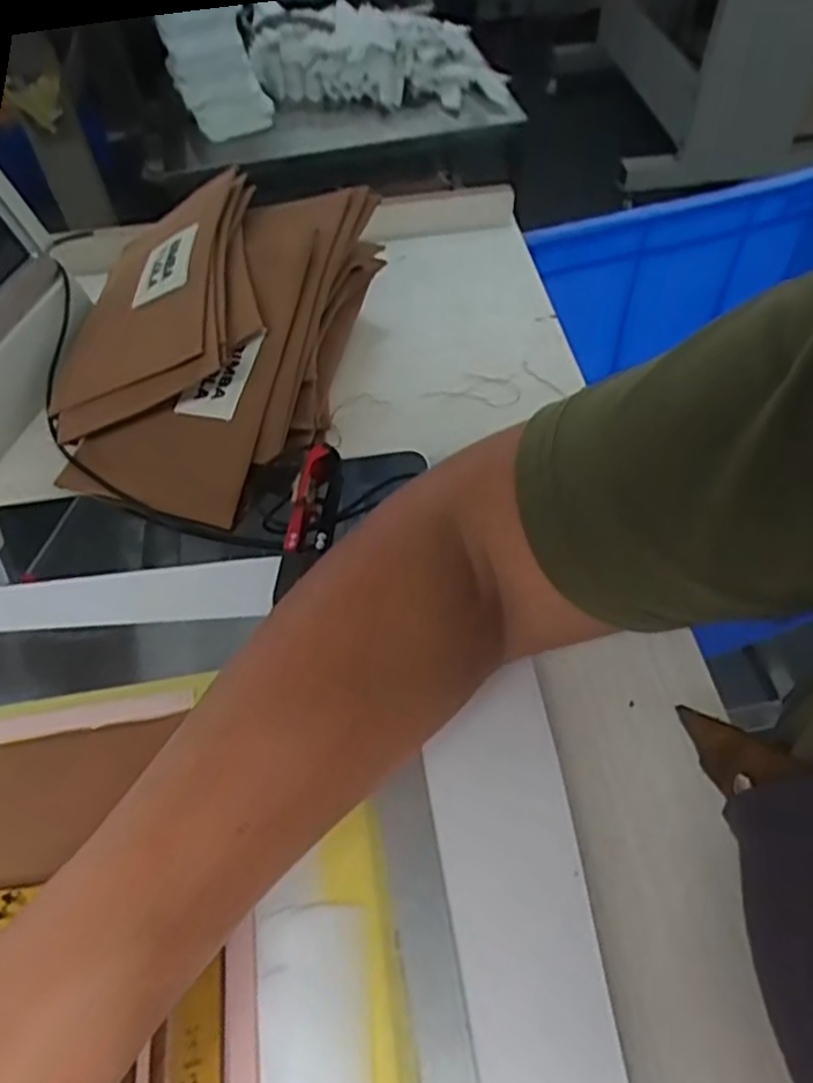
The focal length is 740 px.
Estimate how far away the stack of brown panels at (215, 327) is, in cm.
44.2
